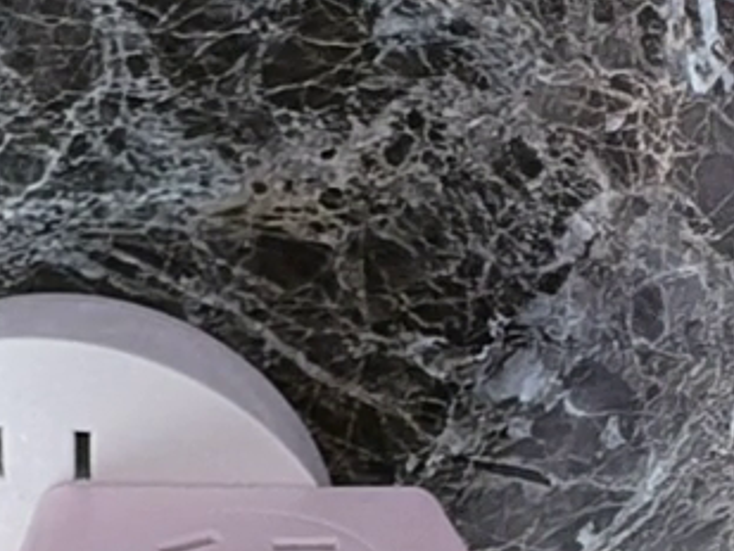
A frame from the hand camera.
Give the 3D distance separating pixel (1, 350) and pixel (174, 77). Report lengths in inches. Format: JSON

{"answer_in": 2.1}

Which object, pixel (445, 469) or pixel (174, 77), has more distance to the camera? Format: JSON

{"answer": "pixel (445, 469)"}

Give me the depth of pixel (713, 115). Report lengths in inches. Format: JSON

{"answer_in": 5.8}

How far into the scene is pixel (169, 426), counting from the camera? Report lengths in inches. Format: JSON

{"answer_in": 4.2}

What's the depth of pixel (516, 131) in this frame? Report lengths in inches. Format: JSON

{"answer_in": 5.5}

Depth of pixel (1, 350) from the viewer? Report lengths in inches. Format: JSON

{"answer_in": 4.0}

How far does the camera sit from pixel (290, 252)? Report lengths in inches. Format: JSON

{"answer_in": 5.4}

